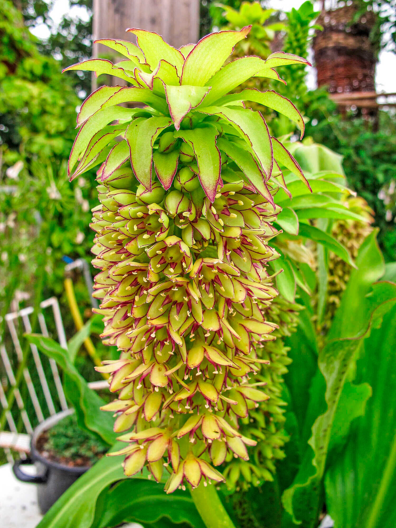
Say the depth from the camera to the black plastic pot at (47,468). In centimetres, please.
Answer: 80.4 cm
